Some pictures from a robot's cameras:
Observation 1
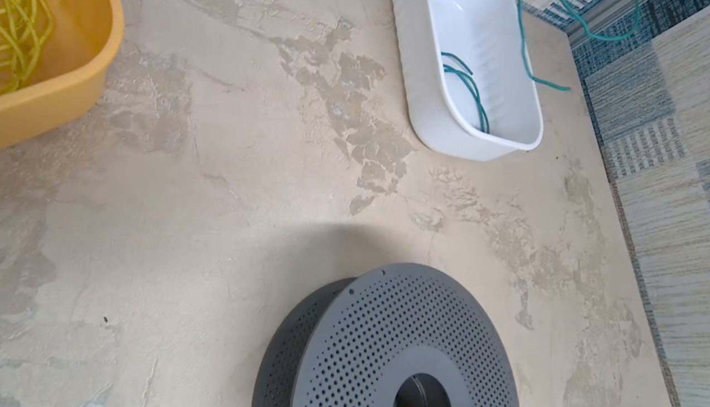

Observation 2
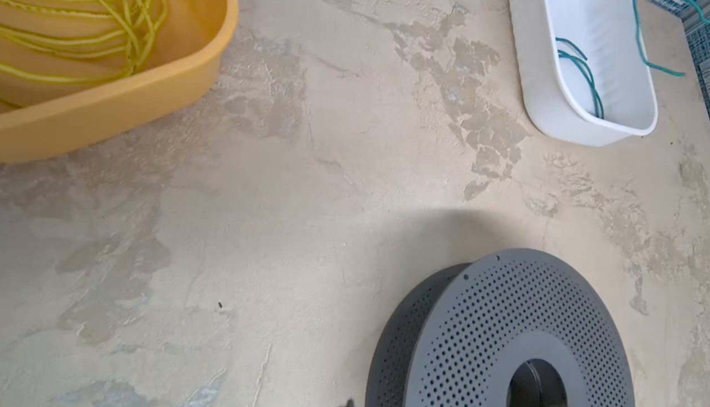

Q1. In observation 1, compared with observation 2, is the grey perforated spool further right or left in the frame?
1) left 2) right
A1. 1) left

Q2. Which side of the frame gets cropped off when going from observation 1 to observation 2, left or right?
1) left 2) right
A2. 2) right

